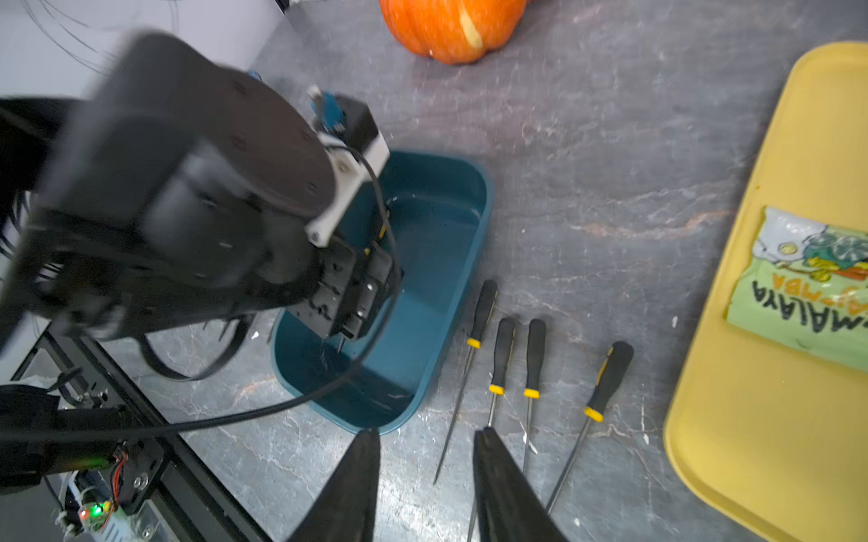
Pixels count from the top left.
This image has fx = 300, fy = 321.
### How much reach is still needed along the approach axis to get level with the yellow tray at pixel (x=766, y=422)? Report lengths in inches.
~3.2 inches

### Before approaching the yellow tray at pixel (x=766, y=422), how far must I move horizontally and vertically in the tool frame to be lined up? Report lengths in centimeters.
23.4 centimeters to the right, 9.3 centimeters down

